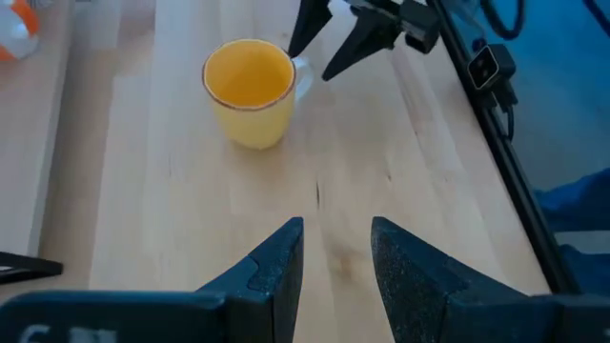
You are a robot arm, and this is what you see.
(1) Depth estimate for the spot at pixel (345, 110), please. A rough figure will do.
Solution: 400 mm from the camera.
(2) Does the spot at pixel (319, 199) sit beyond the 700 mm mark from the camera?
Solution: Nope.
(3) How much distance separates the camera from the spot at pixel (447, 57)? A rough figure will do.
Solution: Roughly 453 mm.
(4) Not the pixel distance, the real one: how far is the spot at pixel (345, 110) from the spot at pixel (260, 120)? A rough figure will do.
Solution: Roughly 145 mm in a straight line.
